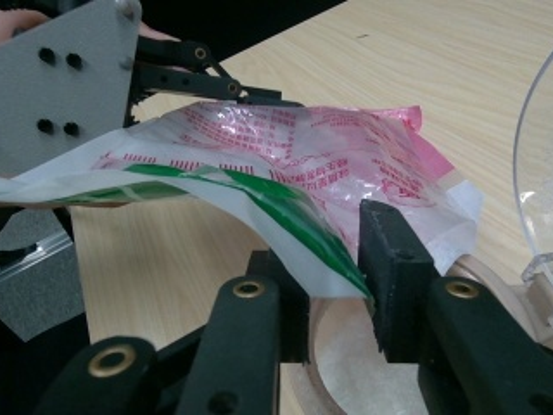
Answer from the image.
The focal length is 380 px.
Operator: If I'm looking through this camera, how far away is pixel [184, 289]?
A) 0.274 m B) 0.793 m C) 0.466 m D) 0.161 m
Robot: A) 0.274 m
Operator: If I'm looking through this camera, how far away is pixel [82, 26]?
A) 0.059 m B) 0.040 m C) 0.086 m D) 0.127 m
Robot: D) 0.127 m
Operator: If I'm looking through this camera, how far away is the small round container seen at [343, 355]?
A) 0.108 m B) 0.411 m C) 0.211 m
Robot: C) 0.211 m
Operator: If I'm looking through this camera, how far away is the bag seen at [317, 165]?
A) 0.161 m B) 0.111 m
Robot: A) 0.161 m
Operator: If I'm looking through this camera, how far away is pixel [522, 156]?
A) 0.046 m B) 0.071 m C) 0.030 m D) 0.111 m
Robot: D) 0.111 m
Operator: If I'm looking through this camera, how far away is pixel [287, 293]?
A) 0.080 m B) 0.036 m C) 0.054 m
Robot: A) 0.080 m
